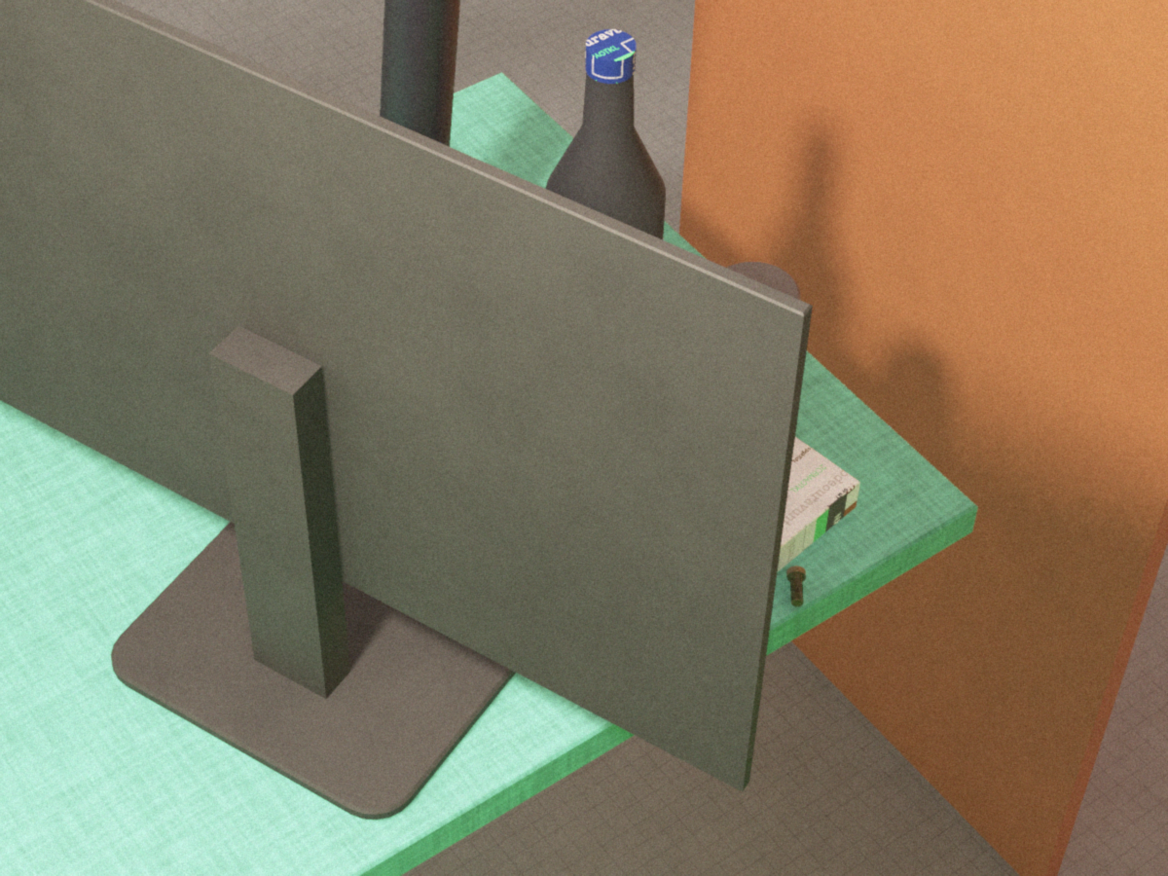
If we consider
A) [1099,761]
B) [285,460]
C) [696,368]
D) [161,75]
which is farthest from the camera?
[1099,761]

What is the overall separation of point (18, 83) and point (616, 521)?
387 millimetres

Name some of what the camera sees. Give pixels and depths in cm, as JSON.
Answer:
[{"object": "monitor", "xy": [387, 412], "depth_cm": 118.6}]

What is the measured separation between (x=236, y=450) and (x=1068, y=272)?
693 millimetres

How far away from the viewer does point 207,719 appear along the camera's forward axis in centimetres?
136.4

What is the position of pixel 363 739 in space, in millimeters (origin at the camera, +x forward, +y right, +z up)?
(1357, -132, -181)

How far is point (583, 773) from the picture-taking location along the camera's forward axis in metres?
2.17

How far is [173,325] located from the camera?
124.8cm

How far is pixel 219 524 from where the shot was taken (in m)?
1.48

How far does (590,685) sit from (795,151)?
754 millimetres

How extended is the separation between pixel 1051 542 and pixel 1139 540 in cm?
10.9

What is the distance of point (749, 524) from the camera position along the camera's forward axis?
3.534 ft

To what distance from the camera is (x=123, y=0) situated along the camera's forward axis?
9.713 feet

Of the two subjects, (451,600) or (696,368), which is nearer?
(696,368)

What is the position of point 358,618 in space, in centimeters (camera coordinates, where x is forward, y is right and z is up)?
(141.8, -14.1, -11.3)

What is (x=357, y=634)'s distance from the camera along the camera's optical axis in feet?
4.62

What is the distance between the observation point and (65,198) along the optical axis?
122.5cm

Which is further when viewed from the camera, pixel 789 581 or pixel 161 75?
pixel 789 581
